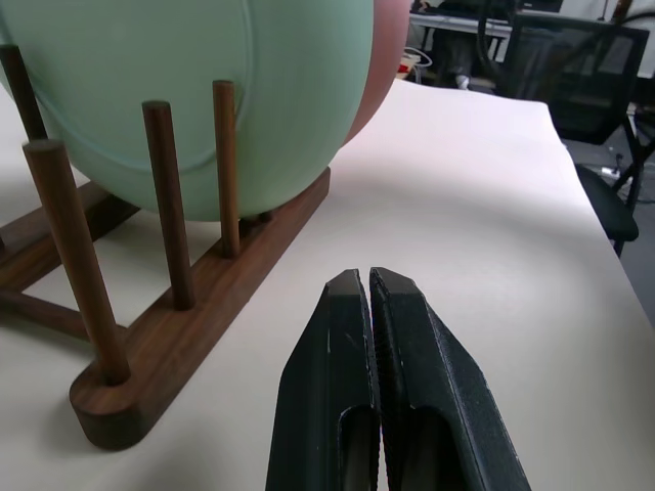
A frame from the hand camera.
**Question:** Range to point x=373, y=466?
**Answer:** 6.2 centimetres.

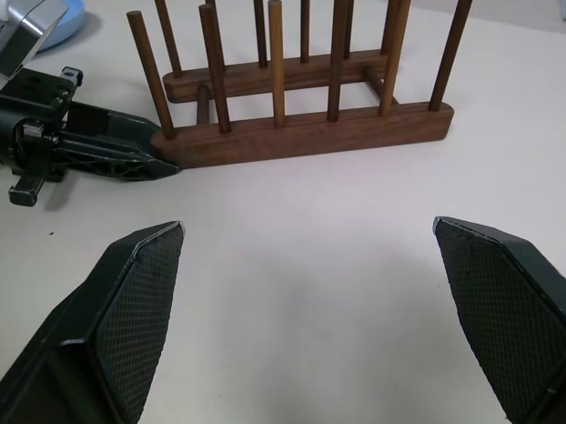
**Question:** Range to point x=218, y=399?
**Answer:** 14.6 centimetres.

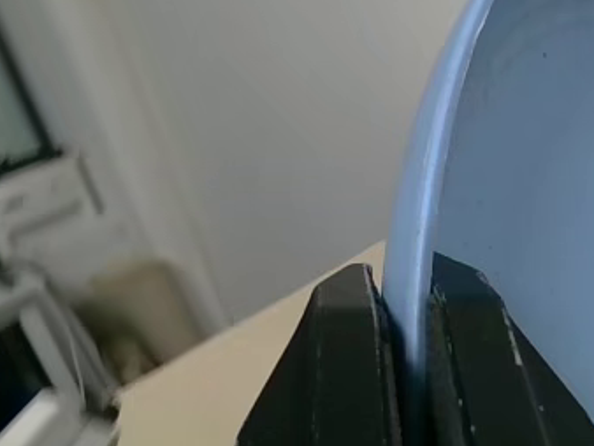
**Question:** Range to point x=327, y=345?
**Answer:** 7.0 centimetres.

